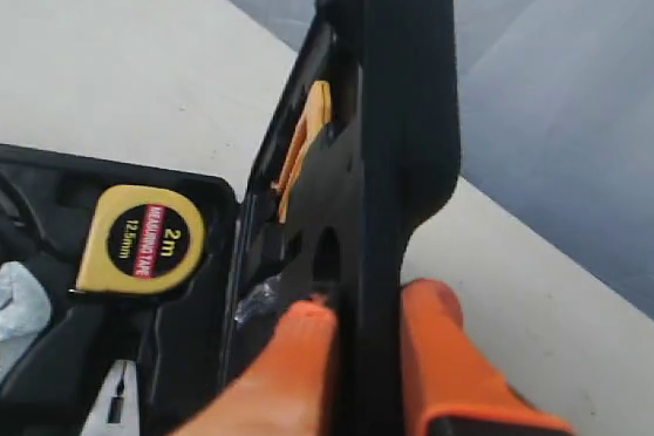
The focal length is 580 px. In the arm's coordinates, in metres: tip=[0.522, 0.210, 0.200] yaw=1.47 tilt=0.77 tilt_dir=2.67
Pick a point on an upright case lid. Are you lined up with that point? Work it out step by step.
Upright case lid: at (404, 92)
Going straight down, the gripper lands at: (232, 358)
Error right in the picture ≈ 0.000 m
Error up in the picture ≈ 0.044 m
Picture right, in the arm's axes = (cos(yaw), sin(yaw)) = (cos(1.47), sin(1.47)) = (0.101, 0.995)
Picture up, in the arm's axes = (-sin(yaw), cos(yaw)) = (-0.995, 0.101)
Move = error right × picture right + error up × picture up = 0.000 × (0.101, 0.995) + 0.044 × (-0.995, 0.101) = (-0.044, 0.004) m
New position = tip + move = (0.522, 0.210) + (-0.044, 0.004) = (0.478, 0.214) m
Distance to move = √((-0.044)² + 0.004²) = 0.044 m
Lined up (within 0.02 m)? 0.044 ≥ 0.02, so no
